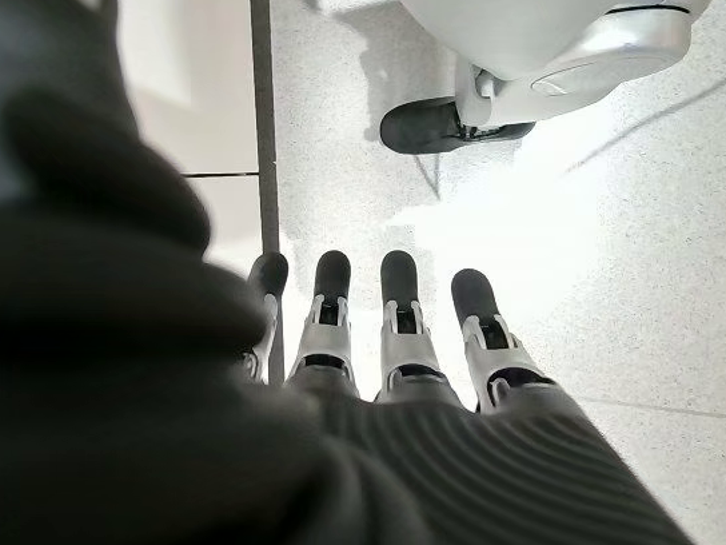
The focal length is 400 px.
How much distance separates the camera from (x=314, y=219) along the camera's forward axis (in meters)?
0.55

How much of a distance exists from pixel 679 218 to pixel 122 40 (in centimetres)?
57.3

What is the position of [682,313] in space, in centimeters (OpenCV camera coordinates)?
(36.2, 4.6, 48.1)

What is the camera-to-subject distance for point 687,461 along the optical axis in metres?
0.52

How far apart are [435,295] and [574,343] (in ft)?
0.57

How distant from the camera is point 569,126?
0.46 metres

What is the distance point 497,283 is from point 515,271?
2.6 centimetres

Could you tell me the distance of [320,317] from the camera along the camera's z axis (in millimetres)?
123

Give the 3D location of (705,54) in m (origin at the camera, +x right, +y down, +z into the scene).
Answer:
(0.350, -0.224, 0.421)

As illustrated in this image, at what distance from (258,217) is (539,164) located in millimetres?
343

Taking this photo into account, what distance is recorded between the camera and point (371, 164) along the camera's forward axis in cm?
51.9

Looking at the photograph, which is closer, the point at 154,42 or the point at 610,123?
the point at 154,42

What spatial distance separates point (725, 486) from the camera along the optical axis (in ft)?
1.71

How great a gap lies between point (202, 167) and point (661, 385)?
0.58 metres

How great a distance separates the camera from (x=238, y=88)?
0.43m

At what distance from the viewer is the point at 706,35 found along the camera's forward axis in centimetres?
41.6

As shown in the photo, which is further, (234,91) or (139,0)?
(234,91)

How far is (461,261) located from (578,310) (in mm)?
148

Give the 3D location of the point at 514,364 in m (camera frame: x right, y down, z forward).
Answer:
(0.034, 0.021, 0.094)

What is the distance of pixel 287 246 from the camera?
567 millimetres

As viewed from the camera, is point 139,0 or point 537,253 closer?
point 139,0
